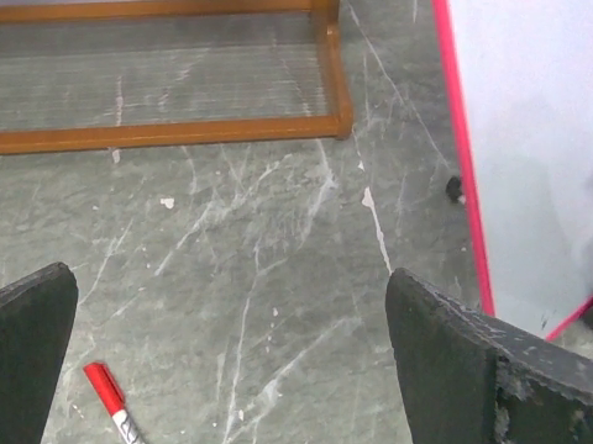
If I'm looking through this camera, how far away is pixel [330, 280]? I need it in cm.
approximately 44.5 centimeters
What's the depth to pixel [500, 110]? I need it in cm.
approximately 28.9 centimeters
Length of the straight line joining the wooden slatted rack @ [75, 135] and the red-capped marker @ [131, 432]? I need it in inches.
approximately 10.4 inches
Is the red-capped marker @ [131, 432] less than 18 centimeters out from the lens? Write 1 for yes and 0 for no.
0
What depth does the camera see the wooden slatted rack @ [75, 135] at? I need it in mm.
approximately 470 millimeters
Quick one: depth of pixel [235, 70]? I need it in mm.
approximately 546 millimeters
